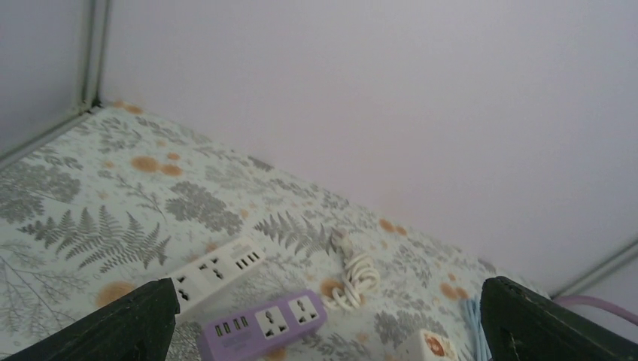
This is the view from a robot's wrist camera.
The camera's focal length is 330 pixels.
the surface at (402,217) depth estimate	0.76 m
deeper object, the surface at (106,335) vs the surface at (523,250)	the surface at (523,250)
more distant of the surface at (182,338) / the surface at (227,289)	the surface at (227,289)
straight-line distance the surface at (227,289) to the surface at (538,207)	0.68 m
